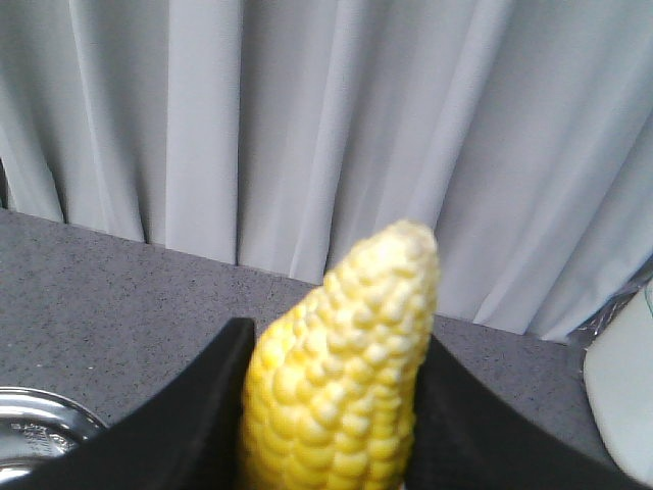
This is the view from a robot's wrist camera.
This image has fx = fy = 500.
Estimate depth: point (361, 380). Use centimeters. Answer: 9 cm.
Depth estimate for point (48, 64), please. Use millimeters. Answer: 564 mm.
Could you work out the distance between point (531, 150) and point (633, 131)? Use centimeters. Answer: 9 cm.
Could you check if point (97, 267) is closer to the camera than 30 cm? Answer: No.
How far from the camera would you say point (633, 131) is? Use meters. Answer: 0.50 m.
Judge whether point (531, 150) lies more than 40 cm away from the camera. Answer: Yes.
